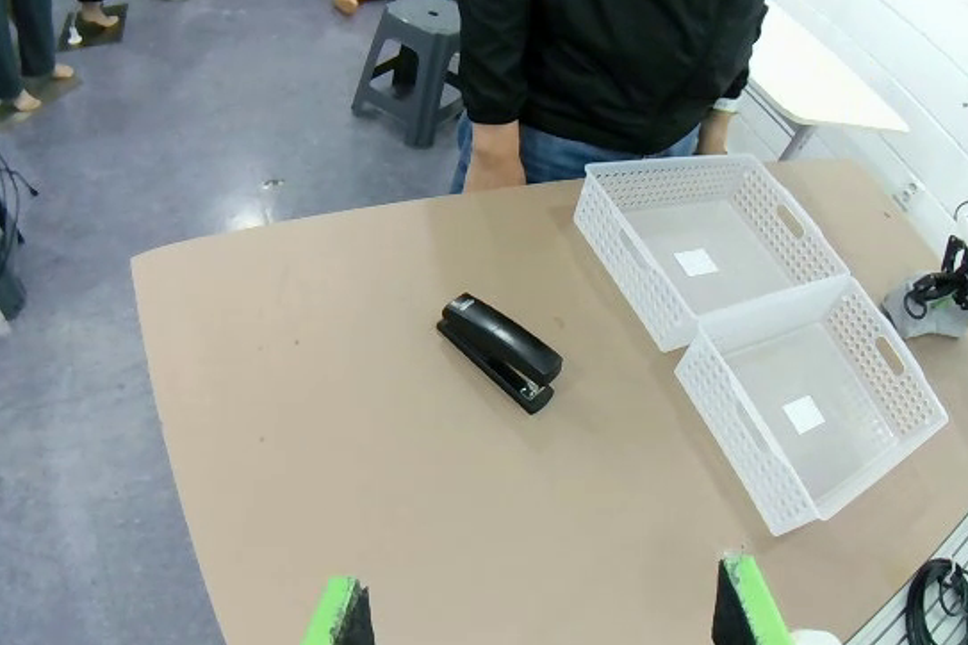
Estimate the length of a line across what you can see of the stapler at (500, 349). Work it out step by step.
Actual size: about 5.3 cm
Edges: (482, 370), (522, 326)
Size in pixels = sqrt((522 - 482)^2 + (370 - 326)^2) = 59 px
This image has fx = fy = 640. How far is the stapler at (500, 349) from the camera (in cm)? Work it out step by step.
Depth = focal length * actual size / size in pixels = 640 * 5.3 / 59 = 57.5 cm
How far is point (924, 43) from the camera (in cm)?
145.7
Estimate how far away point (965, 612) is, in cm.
75.4
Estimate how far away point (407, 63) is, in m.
1.941
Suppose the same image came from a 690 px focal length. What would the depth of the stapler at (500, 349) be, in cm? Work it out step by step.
Depth = focal length * actual size / size in pixels = 690 * 5.3 / 59 = 62.0 cm
